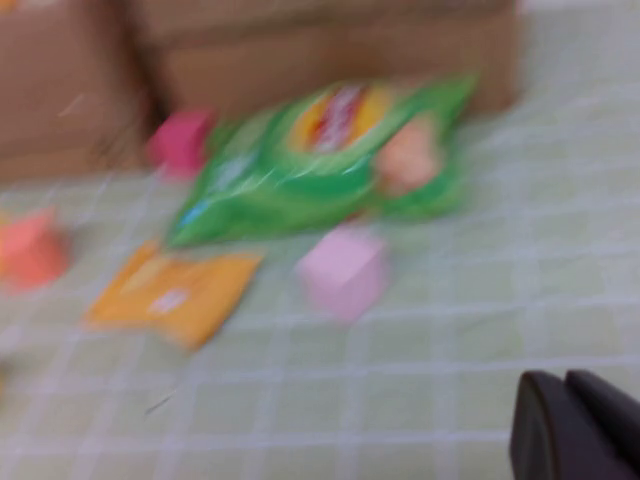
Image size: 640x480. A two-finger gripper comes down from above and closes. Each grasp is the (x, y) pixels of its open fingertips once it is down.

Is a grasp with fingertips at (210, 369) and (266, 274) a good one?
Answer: No

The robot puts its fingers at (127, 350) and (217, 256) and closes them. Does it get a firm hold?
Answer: Yes

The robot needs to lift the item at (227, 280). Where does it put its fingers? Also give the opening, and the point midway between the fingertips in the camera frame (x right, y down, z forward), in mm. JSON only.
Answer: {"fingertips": [[134, 344], [200, 258]], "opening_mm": 77, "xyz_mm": [-99, 30, 405]}

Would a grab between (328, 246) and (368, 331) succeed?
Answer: Yes

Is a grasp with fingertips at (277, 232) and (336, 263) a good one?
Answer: No

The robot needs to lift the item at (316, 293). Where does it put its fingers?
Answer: [[294, 268], [390, 322]]

